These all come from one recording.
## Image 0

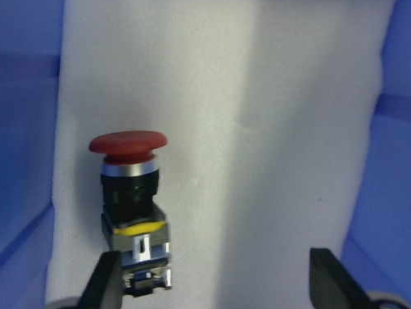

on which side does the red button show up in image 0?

left

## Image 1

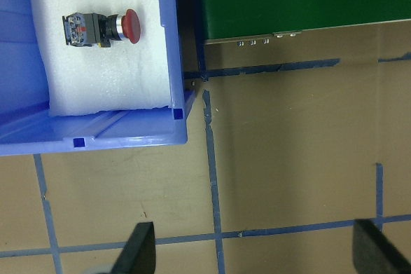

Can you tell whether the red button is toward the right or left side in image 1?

left

